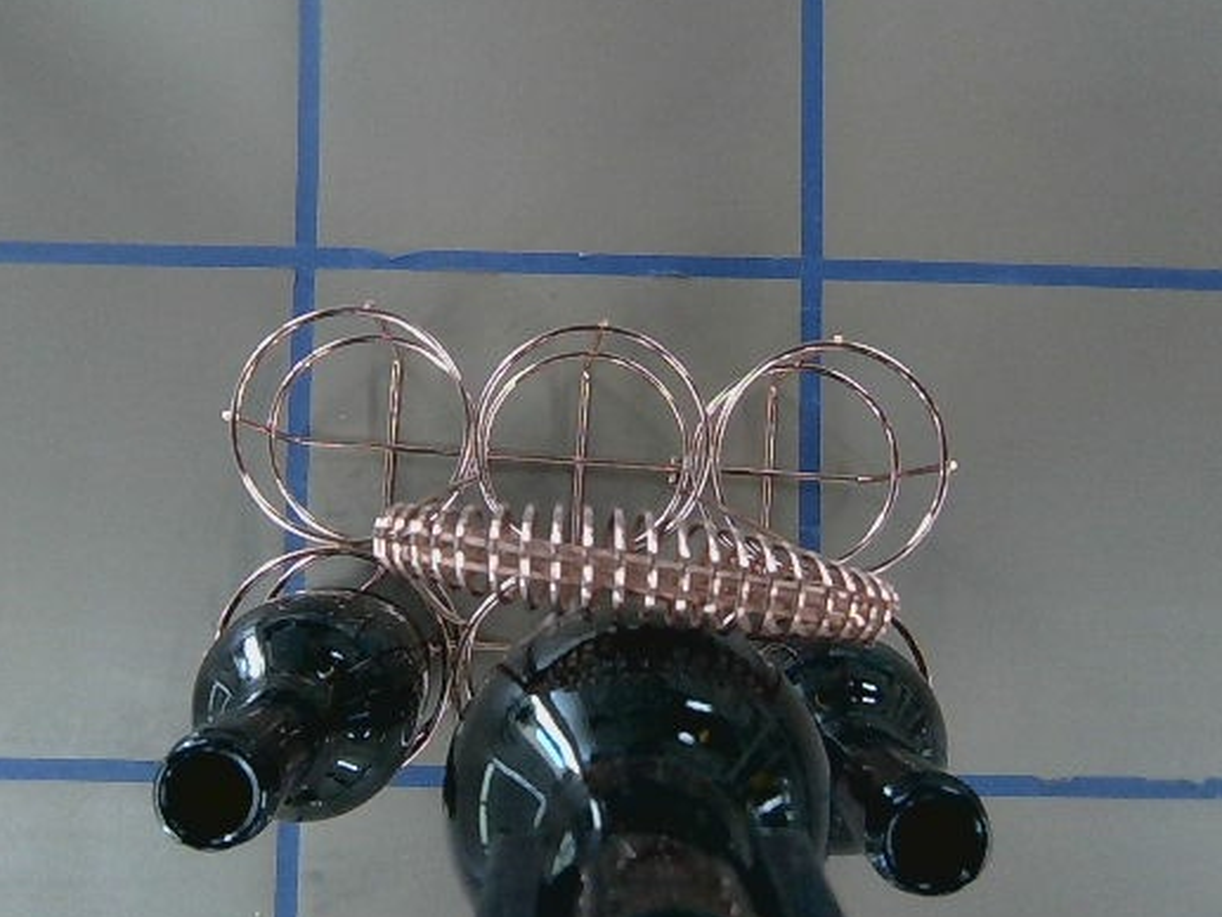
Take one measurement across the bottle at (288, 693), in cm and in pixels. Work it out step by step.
Physical span ~ 6.8 cm
Edge pixels: (262, 605), (326, 815)
Apparent span = sqrt((326 - 262)**2 + (815 - 605)**2) = 220 px
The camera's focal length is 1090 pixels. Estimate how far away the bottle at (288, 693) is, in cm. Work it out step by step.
Distance = focal length * physical span / apparent span = 1090 * 6.8 / 220 = 33.7 cm
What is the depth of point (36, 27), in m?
0.51
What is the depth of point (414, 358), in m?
0.51
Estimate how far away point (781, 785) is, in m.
0.20
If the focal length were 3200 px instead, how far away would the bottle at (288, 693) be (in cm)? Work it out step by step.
Distance = focal length * physical span / apparent span = 3200 * 6.8 / 220 = 98.9 cm
